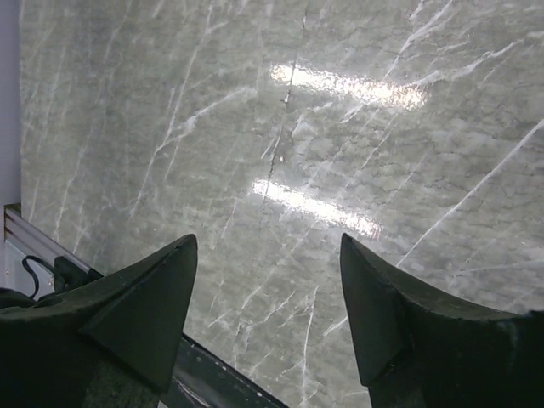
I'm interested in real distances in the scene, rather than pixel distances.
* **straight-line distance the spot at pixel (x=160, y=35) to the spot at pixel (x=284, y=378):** 0.402 meters
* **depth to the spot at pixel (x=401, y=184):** 0.266 meters
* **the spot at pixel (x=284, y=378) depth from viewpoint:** 0.355 meters
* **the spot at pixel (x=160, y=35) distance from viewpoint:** 0.373 meters
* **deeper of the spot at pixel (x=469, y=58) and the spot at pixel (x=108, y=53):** The spot at pixel (x=108, y=53)
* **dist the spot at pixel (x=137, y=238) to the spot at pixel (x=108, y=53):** 0.241 meters
